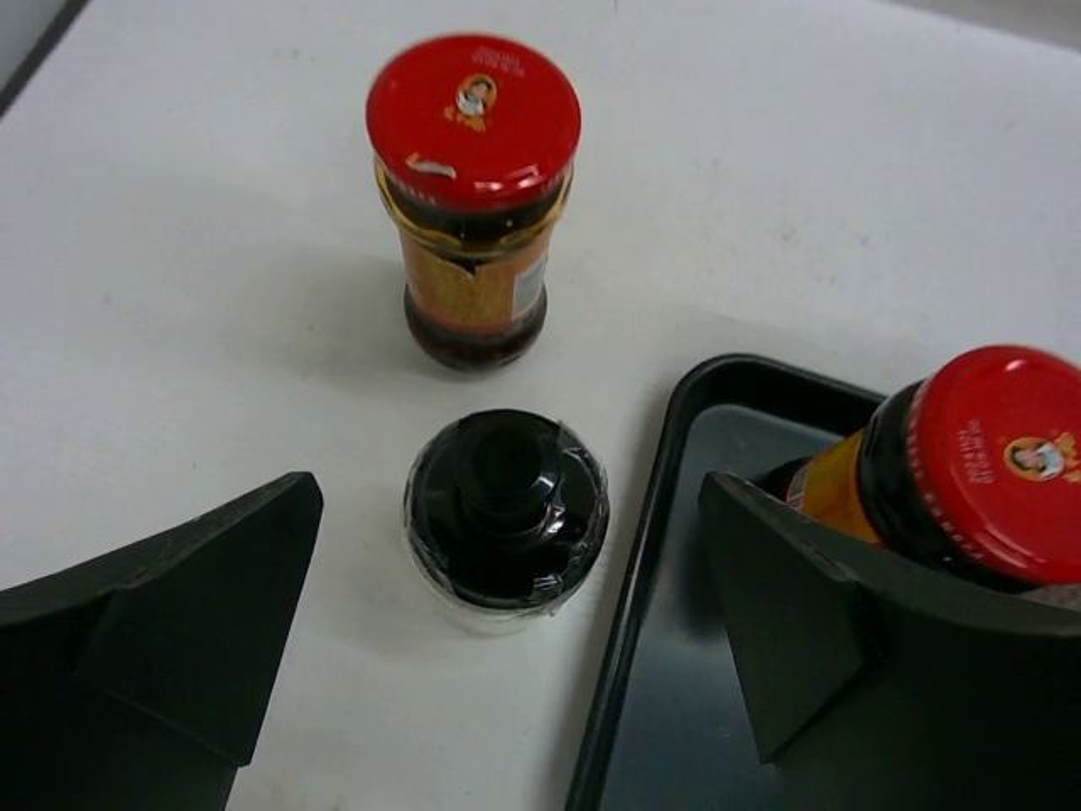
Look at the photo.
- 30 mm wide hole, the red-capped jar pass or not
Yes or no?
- No.
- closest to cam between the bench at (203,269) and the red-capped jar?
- The red-capped jar.
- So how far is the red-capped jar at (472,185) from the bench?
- 197 mm.
